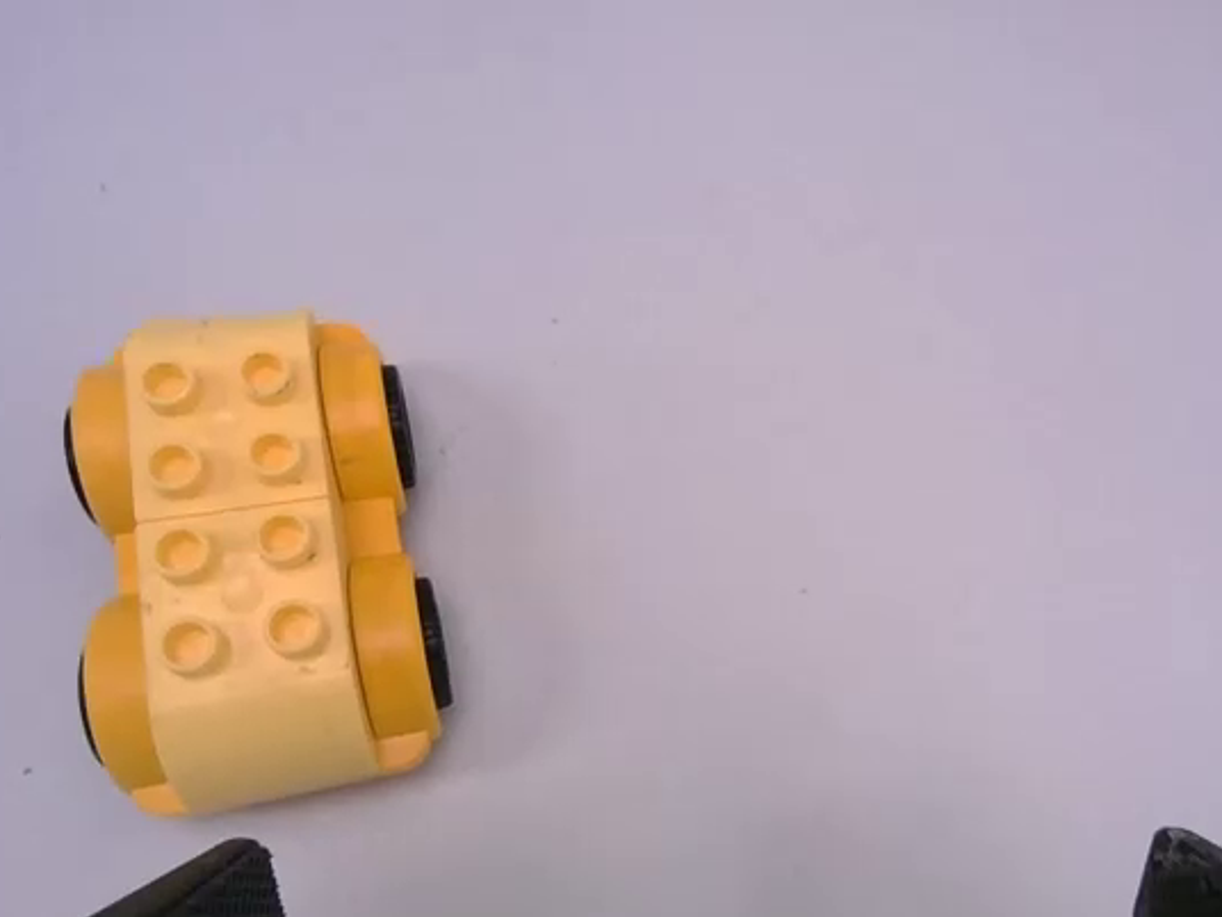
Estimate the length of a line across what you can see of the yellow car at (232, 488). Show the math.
True span ≈ 8.9 cm
Opposite edges: (206, 320), (282, 800)
Apparent span = √((282 − 206)² + (800 − 320)²) = 486 px
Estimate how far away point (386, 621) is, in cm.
15.8
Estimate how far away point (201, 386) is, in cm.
15.8
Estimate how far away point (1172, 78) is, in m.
0.302
